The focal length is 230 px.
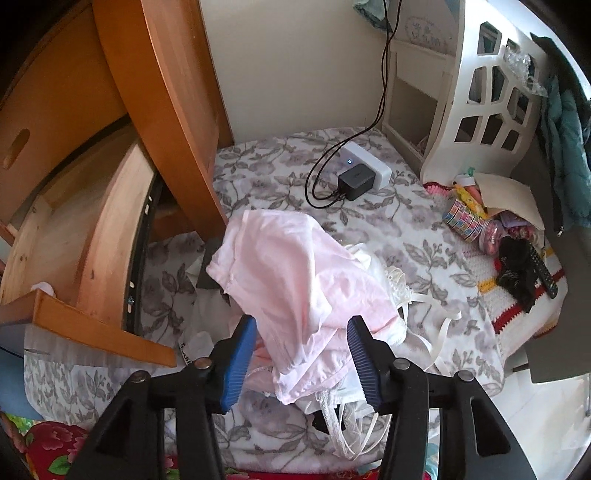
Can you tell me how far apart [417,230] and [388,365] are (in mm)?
357

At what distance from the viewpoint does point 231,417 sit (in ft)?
0.802

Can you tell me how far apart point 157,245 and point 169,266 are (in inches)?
2.57

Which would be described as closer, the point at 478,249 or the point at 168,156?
the point at 168,156

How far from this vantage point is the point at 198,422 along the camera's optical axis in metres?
0.047

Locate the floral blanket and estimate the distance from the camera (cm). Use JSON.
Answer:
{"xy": [406, 229], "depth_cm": 37.0}

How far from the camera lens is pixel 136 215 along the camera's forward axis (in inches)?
6.60

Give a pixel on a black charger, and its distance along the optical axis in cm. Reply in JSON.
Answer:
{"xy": [364, 174], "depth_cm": 39.0}

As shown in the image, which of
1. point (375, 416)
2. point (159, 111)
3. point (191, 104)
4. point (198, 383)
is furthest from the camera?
point (191, 104)

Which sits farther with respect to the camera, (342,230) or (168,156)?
(342,230)

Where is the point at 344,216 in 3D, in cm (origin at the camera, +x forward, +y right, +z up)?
(38.8, 8.0, 7.6)

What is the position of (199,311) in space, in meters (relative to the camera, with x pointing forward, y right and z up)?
(0.287, -0.138, -0.070)

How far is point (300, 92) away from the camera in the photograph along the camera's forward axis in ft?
1.523

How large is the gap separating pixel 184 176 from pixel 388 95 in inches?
21.69

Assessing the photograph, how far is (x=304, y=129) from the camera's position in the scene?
1.841 feet

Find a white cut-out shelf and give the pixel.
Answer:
(480, 92)

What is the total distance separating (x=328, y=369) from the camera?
17.4 centimetres

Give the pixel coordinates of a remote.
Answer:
[543,270]

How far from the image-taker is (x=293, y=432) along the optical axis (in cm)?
23.2

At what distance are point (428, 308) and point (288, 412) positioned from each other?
25.0 cm

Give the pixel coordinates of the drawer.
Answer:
(92,236)

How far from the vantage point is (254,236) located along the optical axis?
0.595 feet
